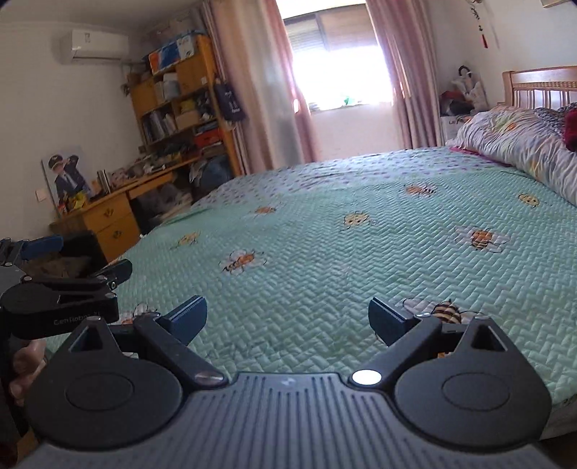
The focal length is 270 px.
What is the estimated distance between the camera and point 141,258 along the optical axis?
2.862 ft

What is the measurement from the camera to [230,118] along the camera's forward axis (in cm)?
237.7

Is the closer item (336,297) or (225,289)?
(336,297)

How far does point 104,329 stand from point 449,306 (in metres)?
0.432

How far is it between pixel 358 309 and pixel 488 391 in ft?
1.290

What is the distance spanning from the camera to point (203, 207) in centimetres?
135.9

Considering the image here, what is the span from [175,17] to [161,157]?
5.890ft

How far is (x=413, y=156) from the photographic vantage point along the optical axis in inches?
57.83

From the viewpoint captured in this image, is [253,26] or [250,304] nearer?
[250,304]

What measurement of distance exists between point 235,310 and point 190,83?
2502 mm

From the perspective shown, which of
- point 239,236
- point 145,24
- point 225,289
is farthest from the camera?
point 145,24

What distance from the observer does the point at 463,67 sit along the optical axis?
185.4cm

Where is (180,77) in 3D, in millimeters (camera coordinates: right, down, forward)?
(-1073, -1551, 2183)

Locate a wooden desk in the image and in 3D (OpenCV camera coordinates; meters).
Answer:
(108, 216), at (-1.200, -0.120, 1.497)

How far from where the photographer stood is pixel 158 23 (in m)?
2.152

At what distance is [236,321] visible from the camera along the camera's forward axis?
46.5cm

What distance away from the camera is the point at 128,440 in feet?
0.105

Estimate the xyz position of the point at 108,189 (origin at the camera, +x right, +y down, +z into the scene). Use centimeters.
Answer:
(-142.8, -35.8, 176.1)
